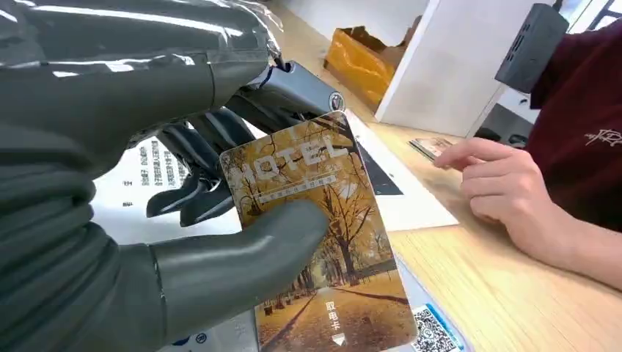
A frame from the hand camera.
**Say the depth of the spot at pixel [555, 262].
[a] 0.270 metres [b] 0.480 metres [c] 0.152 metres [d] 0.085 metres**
a

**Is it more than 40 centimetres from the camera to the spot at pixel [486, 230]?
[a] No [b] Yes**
a

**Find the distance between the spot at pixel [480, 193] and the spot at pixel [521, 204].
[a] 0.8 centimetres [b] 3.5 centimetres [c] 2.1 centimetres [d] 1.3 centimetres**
b

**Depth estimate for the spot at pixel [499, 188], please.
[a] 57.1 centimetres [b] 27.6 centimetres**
b

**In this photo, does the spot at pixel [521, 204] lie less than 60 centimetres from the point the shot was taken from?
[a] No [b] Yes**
b

